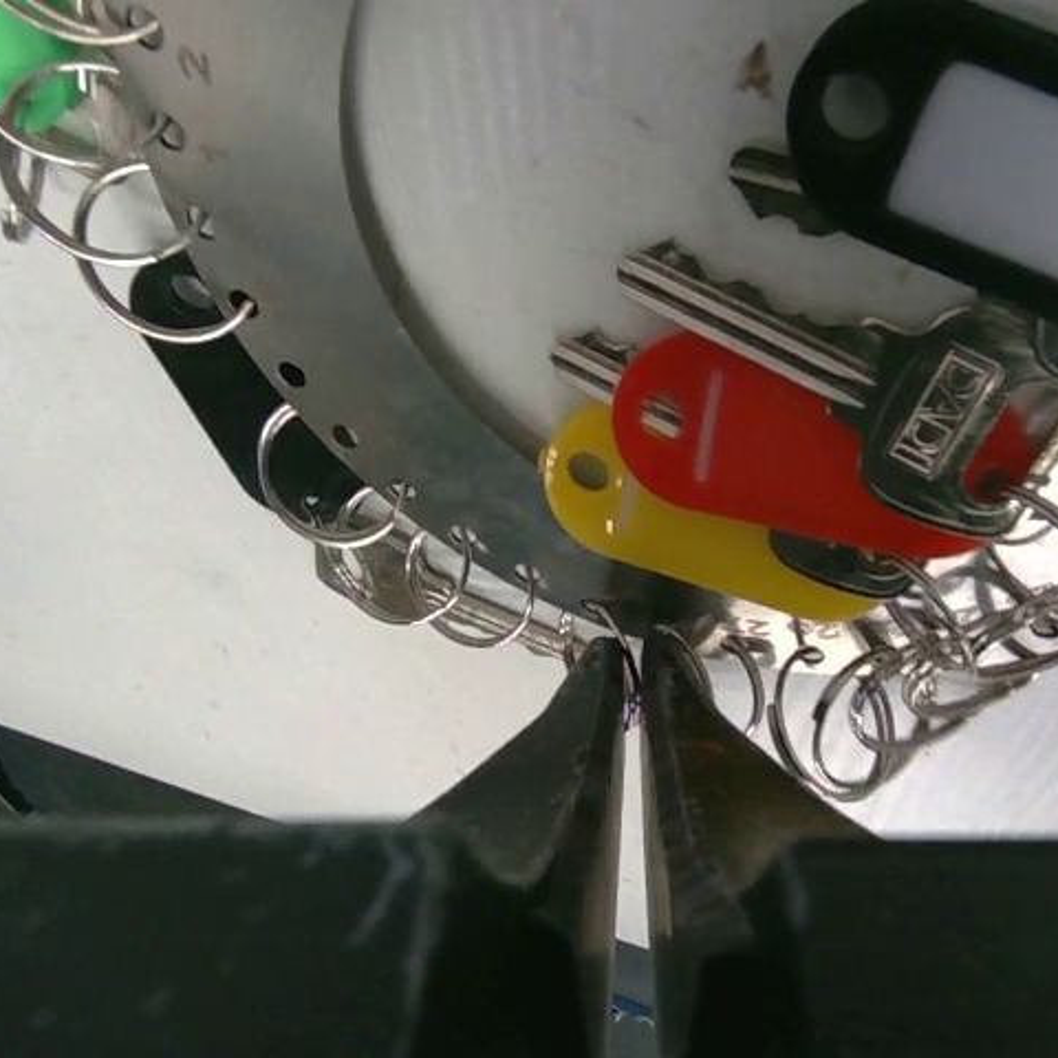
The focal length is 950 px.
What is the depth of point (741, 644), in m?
0.139
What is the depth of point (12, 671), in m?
0.260
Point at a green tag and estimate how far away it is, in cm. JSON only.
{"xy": [5, 49], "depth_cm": 10.5}
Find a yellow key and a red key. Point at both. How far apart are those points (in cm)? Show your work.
Yellow key: at (706, 549), depth: about 11.9 cm
Red key: at (759, 461), depth: about 10.7 cm
Offset across the image: about 1.1 cm
Depth offset = 11.9 - 10.7 = 1.2 cm
Distance = sqrt(offset across the image^2 + depth offset^2) = sqrt(1.1^2 + 1.2^2) = 1.6 cm
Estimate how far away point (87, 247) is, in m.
0.123
